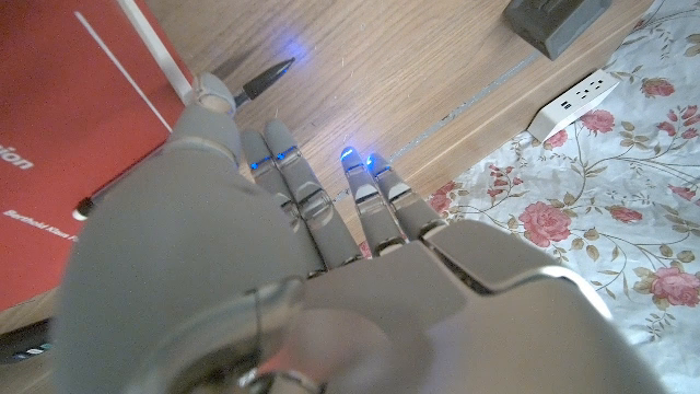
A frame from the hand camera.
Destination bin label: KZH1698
Of the two, point (176, 38) and the pencil located at (266, 81), which is closest to the camera? Tell me briefly.
=> Point (176, 38) is closest.
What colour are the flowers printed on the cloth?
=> The flowers on the cloth are pink.
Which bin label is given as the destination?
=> The destination bin label is KZH1698.
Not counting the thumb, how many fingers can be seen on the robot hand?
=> Four fingers
How far off is point (103, 56) from whoever took this picture (centimetres)? Tell me briefly.
=> Maybe 9.8 centimetres.
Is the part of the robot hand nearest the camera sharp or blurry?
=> Blurry
